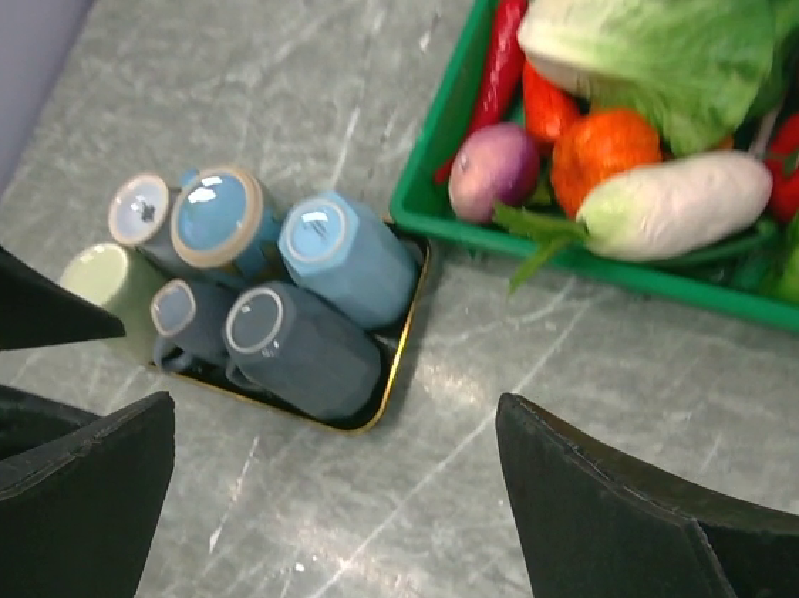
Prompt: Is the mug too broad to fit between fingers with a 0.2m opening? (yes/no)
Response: No

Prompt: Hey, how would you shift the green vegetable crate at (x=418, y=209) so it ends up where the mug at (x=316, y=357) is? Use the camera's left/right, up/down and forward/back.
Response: Left by 0.077m / down by 0.115m / back by 0.051m

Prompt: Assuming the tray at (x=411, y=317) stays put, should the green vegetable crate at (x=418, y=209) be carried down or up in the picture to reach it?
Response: Down

